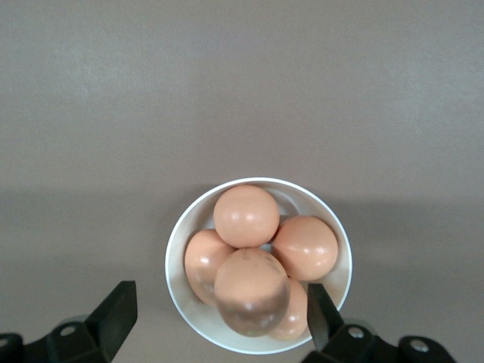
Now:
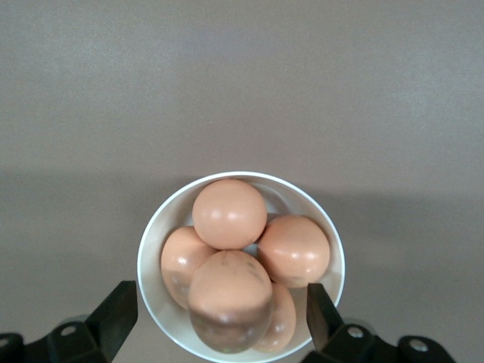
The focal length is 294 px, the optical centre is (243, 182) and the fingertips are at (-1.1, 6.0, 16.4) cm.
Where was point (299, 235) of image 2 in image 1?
[310, 233]
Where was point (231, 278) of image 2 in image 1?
[253, 270]
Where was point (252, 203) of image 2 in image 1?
[266, 205]
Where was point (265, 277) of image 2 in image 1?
[282, 270]
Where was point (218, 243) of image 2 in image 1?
[237, 242]
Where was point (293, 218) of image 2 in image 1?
[303, 218]
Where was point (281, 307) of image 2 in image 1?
[295, 298]
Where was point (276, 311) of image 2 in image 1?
[291, 301]
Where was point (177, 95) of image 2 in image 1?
[193, 110]
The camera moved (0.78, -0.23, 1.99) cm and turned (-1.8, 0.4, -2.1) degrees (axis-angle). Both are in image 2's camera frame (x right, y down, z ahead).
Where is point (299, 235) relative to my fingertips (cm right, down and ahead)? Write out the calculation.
In image 1: (310, 233)
Lens distortion: small
With the camera's turn undone = (310, 233) rotated by (1.8, -0.4, 2.1) degrees = (306, 226)
Shift in y = 226 − 235 = -9 px, too small to triangulate
Depth ≈ 16.2 cm
Right of the camera = (x − centre x) × depth ÷ focal length = (299 − 243) × 16.2 ÷ 294 = 3.1 cm
Down from the camera = (y − centre y) × depth ÷ focal length = (235 − 182) × 16.2 ÷ 294 = 2.9 cm
Offset = (right, down, depth) − fingertips = (3.1, 2.9, 16.2) − (-1.1, 6.0, 16.4) = (4.2, -3.1, -0.2) cm
Would closing now pinch that exact spot? no
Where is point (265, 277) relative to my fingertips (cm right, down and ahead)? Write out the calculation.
In image 1: (282, 270)
Lens distortion: small
With the camera's turn undone = (282, 270) rotated by (1.8, -0.4, 2.1) degrees = (277, 261)
Shift in y = 261 − 277 = -16 px
Pixels from centre = 261 − 182 = 79 px
Depth = (focal length × move down − pixels from centre × move ahead) ÷ shift = (294 × (-0.23) − 79 × 1.99) ÷ (-16) = (-67.62 − 157.21) ÷ (-16) = -224.83 ÷ (-16) = 14.1 cm
Right of the camera = (x − centre x) × depth ÷ focal length = (265 − 243) × 14.1 ÷ 294 = 1.1 cm
Down from the camera = (y − centre y) × depth ÷ focal length = (277 − 182) × 14.1 ÷ 294 = 4.6 cm
Offset = (right, down, depth) − fingertips = (1.1, 4.6, 14.1) − (-1.1, 6.0, 16.4) = (2.2, -1.4, -2.3) cm
Would closing now pinch that exact spot? maybe
